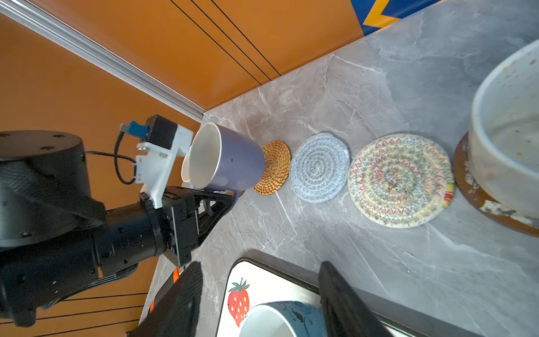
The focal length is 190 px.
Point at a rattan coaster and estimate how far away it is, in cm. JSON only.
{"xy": [276, 150], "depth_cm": 38.1}
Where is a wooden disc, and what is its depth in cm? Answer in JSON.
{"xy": [474, 193], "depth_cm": 17.2}
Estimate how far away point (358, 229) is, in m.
0.24
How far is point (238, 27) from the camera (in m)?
0.40
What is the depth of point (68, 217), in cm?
13.6
